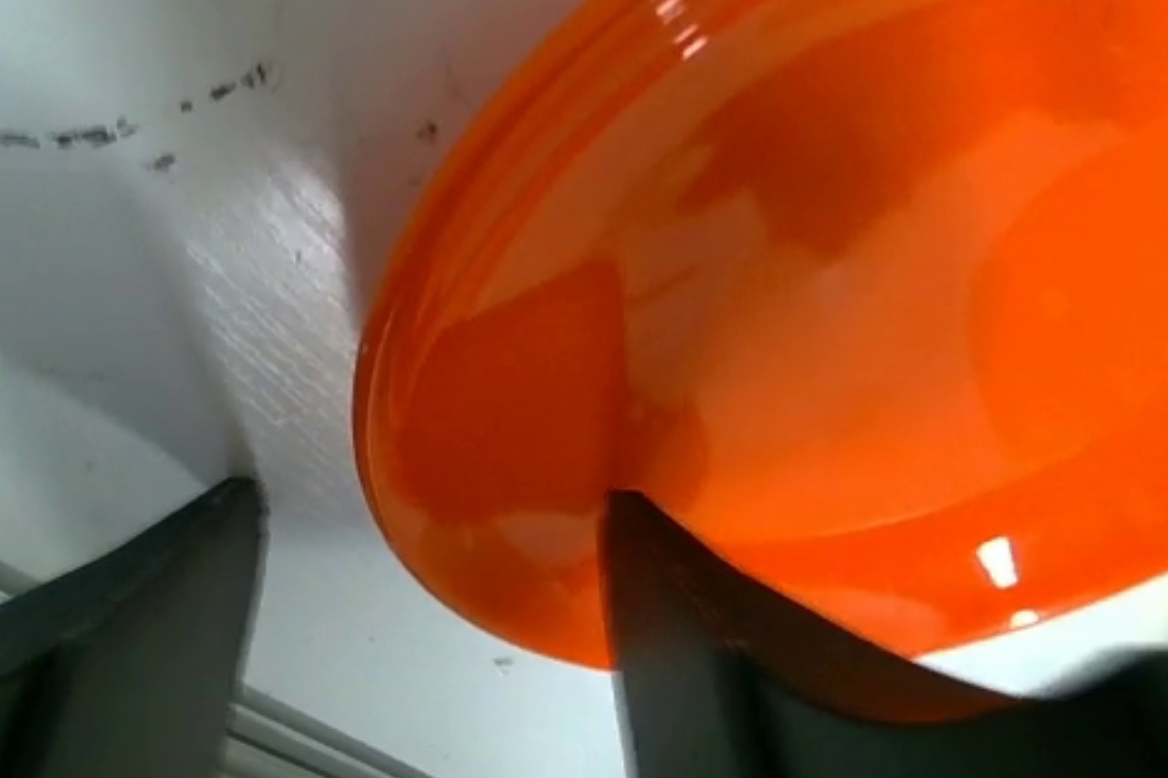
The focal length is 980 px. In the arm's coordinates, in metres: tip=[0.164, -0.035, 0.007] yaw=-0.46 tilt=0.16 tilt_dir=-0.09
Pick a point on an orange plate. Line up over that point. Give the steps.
Orange plate: at (848, 244)
Spot straight below the gripper: (425, 500)
Offset right in the picture ≈ 0.052 m
Offset up in the picture ≈ 0.048 m
Picture right, in the arm's axes = (cos(yaw), sin(yaw)) = (cos(-0.46), sin(-0.46)) = (0.896, -0.444)
Picture up, in the arm's axes = (-sin(yaw), cos(yaw)) = (0.444, 0.896)
Move = offset right · picture right + offset up · picture up = 0.052 · (0.896, -0.444) + 0.048 · (0.444, 0.896) = (0.068, 0.020) m
New position = tip + move = (0.164, -0.035) + (0.068, 0.020) = (0.232, -0.015) m
Length of the move = √(0.068² + 0.020²) = 0.071 m
Lined up to begin with (within 0.02 m)? 0.071 ≥ 0.02, so no
